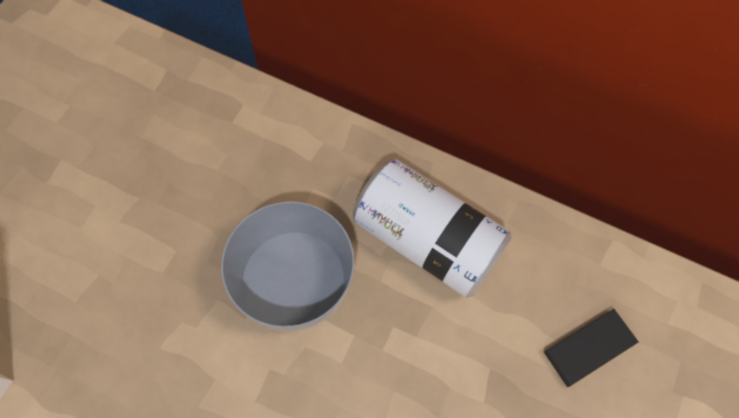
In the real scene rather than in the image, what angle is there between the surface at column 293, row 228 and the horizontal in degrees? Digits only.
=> 77
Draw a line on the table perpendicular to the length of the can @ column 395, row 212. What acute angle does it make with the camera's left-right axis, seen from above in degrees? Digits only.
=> 58
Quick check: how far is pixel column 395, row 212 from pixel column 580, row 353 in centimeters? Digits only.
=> 19.3
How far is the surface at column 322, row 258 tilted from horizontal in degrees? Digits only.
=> 0
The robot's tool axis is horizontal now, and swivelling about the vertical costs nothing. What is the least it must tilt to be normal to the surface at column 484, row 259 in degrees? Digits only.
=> 70
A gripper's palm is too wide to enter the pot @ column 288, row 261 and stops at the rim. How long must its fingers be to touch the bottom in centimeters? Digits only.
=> 4.8
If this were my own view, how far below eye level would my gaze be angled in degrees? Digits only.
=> 67
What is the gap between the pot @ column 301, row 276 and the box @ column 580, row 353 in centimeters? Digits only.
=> 17.1
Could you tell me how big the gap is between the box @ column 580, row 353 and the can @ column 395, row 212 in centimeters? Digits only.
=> 7.3
